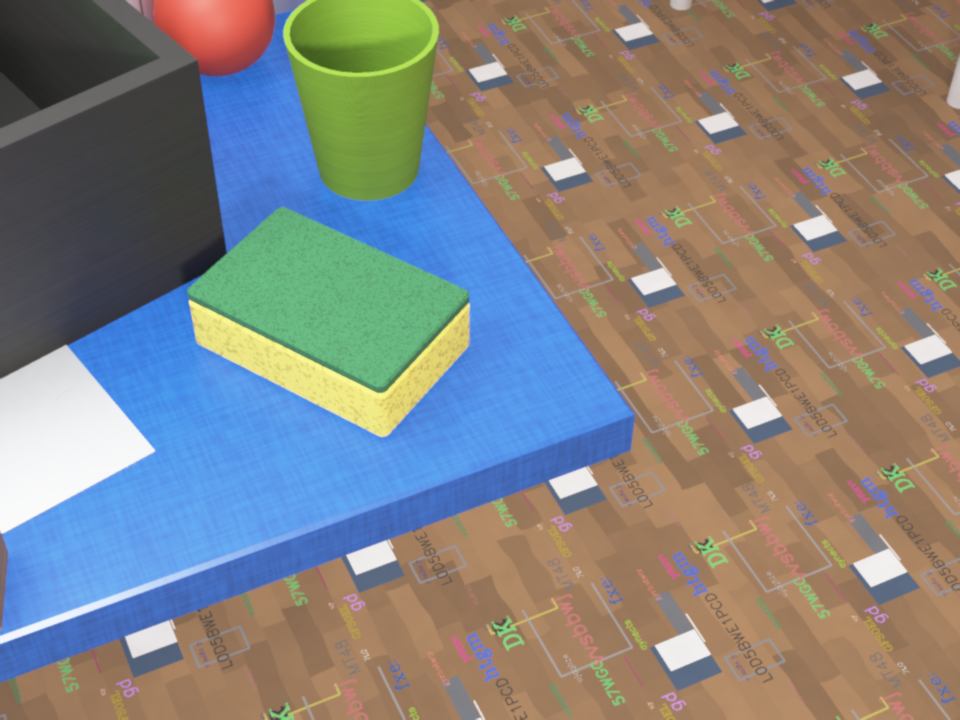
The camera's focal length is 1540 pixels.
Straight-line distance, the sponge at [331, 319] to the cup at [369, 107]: 118 millimetres.
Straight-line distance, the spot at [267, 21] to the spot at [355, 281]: 212 millimetres.
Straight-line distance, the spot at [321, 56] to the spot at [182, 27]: 90 millimetres.
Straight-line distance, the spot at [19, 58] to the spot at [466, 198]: 253 millimetres.
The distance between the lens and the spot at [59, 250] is 682 millimetres.
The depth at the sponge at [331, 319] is 682 millimetres.
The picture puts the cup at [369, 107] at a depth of 738 millimetres.
